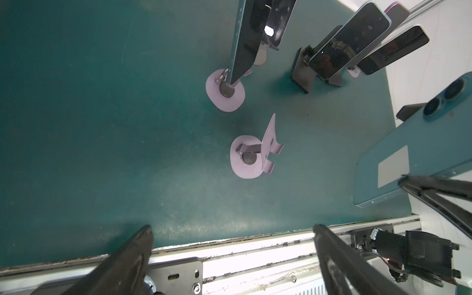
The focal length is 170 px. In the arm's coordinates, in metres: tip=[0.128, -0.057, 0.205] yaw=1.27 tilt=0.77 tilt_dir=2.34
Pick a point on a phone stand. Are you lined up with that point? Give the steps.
Phone stand: pixel (249, 151)
Spot straight below the gripper: (178, 197)
Gap right in the image ≈ 0.116 m
Gap up in the image ≈ 0.073 m
Image right, in the arm's axes = (cos(yaw), sin(yaw)) = (cos(1.27), sin(1.27)) = (0.296, 0.955)
Image up, in the arm's axes = (-sin(yaw), cos(yaw)) = (-0.955, 0.296)
Move = gap right · image right + gap up · image up = 0.116 · (0.296, 0.955) + 0.073 · (-0.955, 0.296) = (-0.035, 0.132) m
New position = tip + move = (0.128, -0.057) + (-0.035, 0.132) = (0.093, 0.075) m
Length of the move = √((-0.035)² + 0.132²) = 0.137 m
Lined up (within 0.02 m)? 0.137 ≥ 0.02, so no
